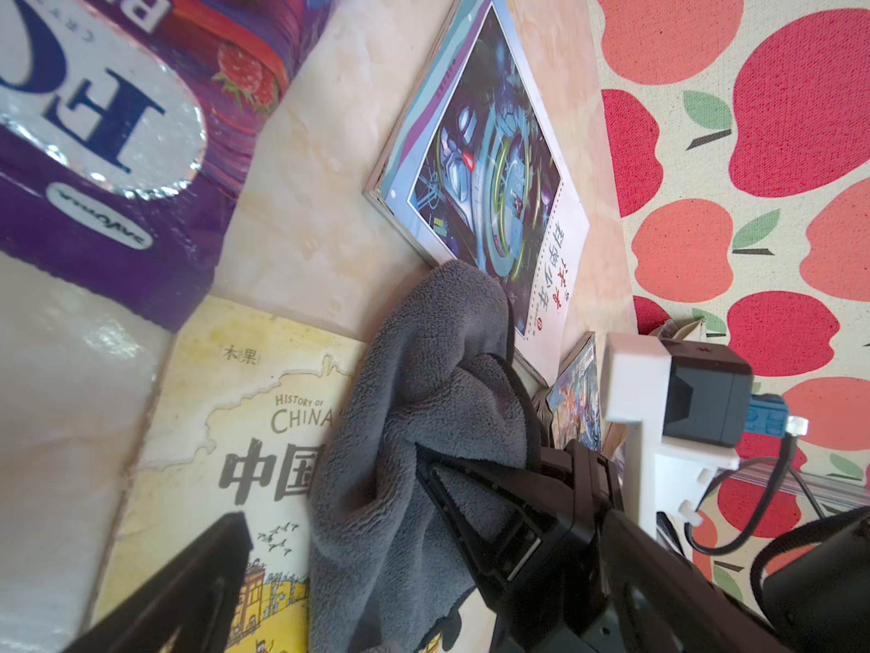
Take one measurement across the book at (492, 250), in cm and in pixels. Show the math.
Actual size ≈ 24.7 cm
Edges: (424, 68), (541, 381)
Apparent size = sqrt((541 - 424)^2 + (381 - 68)^2) = 334 px
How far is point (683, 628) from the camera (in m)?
0.07
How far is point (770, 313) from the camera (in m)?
0.57
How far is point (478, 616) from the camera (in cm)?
28.7
